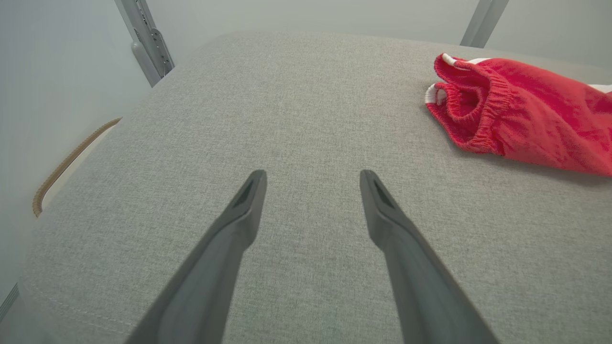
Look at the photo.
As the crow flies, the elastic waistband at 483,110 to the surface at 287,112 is 18.3 cm.
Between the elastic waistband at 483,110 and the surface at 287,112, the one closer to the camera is the elastic waistband at 483,110.
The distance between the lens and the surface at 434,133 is 23.7 cm.
